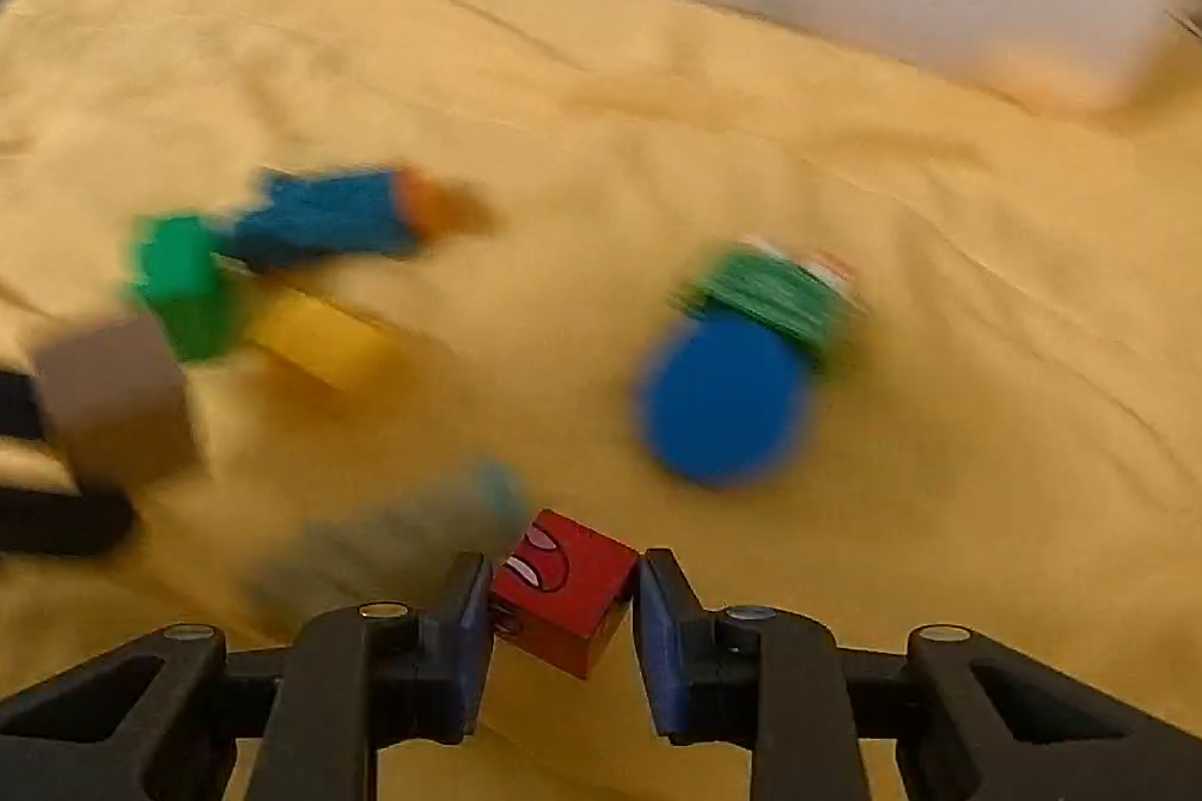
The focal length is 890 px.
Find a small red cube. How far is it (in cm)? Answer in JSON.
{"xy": [567, 591], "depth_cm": 13.8}
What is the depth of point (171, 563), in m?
0.198
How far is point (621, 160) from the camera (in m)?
0.267
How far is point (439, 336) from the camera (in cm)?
23.9
